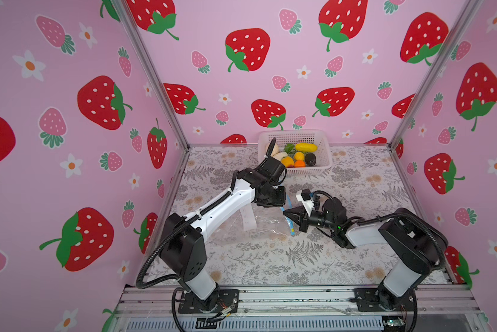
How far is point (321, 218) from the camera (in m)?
0.765
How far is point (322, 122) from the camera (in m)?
1.158
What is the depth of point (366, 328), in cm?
71.2
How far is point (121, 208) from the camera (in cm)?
77.4
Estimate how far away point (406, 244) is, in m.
0.478
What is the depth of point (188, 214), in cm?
47.4
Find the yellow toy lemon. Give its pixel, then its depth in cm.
(299, 156), 113.3 cm
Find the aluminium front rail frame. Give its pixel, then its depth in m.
(449, 307), 0.742 m
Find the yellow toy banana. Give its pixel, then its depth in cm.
(303, 147), 116.8 cm
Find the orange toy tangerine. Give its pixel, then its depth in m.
(299, 163), 1.110 m
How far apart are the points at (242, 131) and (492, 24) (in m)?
1.055
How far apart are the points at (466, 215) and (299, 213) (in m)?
0.602
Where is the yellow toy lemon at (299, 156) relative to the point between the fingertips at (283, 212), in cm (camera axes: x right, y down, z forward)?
8.9, -22.7, 30.0
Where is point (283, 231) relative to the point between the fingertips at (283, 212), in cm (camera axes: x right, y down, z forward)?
0.2, 7.5, 0.7
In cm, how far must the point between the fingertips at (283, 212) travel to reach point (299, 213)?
7.9
